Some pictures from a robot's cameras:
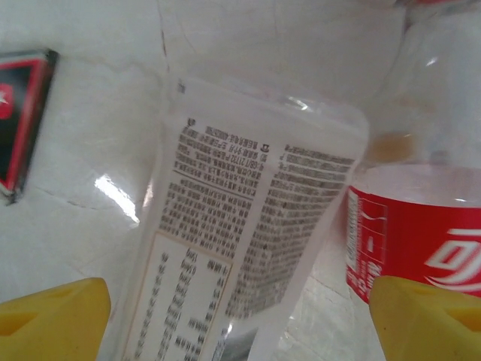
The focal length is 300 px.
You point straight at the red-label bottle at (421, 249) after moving 0.059 m to the right and 0.011 m up.
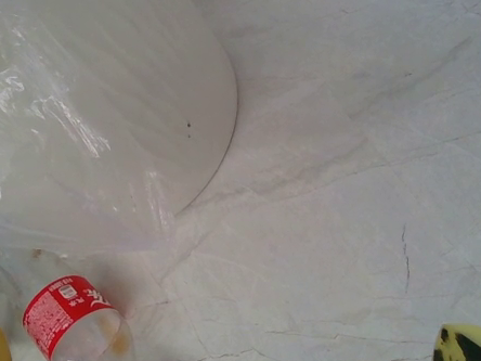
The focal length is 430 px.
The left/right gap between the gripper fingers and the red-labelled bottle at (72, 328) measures 0.108 m to the left.
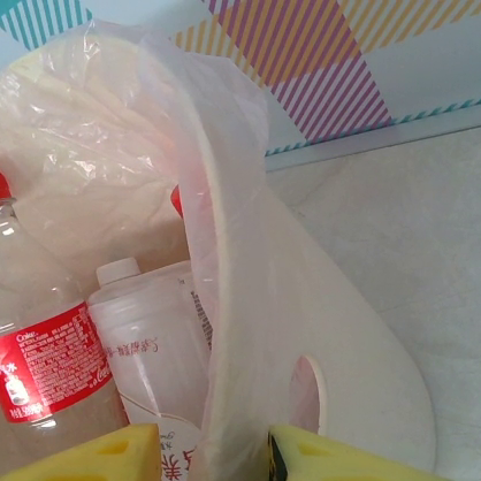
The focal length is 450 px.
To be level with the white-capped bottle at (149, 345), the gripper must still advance 0.120 m.
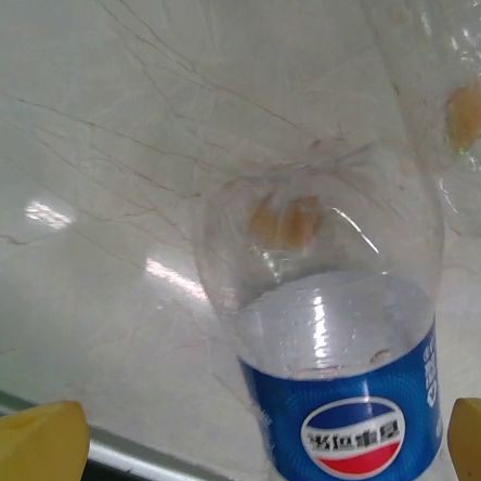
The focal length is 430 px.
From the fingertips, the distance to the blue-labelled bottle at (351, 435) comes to 0.025 m.
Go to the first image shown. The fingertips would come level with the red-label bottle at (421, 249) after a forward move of 0.008 m.
